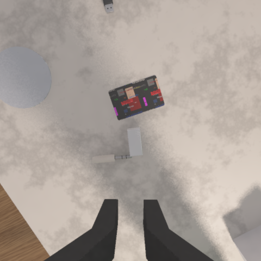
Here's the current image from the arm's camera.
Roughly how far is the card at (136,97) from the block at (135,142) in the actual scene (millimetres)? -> 77 mm.
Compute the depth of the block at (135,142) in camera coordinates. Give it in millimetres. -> 359 mm.
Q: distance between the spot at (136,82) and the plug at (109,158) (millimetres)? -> 140 mm.
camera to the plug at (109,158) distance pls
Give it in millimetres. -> 374 mm.
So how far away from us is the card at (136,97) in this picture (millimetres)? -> 367 mm.
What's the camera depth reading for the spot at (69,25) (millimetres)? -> 350 mm.
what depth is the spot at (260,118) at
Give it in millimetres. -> 373 mm.
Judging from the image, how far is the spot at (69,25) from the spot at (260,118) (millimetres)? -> 363 mm.
